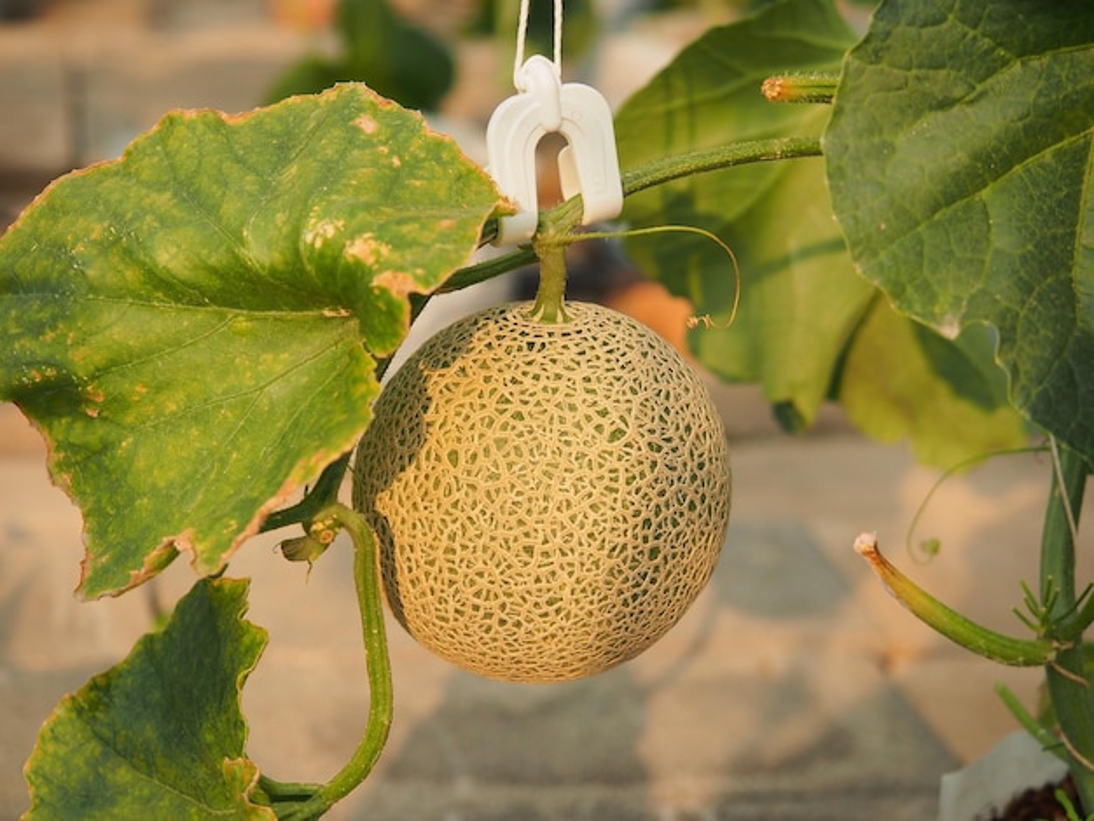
1. Find the depth of the melon stem at pixel (551, 282). Report lengths in millimetres. Write numbers in words.
Seven hundred eighty-eight millimetres
2. What's the camera depth reading for the white plastic clip? Report lengths in millimetres. Write numbers in words.
Seven hundred eighty-one millimetres
3. Is the leaf stalk at pixel (955, 619) less than 500 millimetres from the camera? Yes or no?
No
4. Find out if the cantaloupe melon is farther than 330 millimetres from the camera
Yes or no?
Yes
5. What's the depth of the surface at (589, 537) in this frame? Report lengths in millimetres. Write numbers in words.
Seven hundred sixty-seven millimetres
6. Range to the surface at (98, 365)? Report lengths in millimetres. Write numbers in words.
Seven hundred sixty millimetres
7. Measure the melon stem at pixel (551, 282) to the white plastic clip at pixel (574, 159), straight line. Report lengths in millimetres. Write numbers in words.
Forty-four millimetres
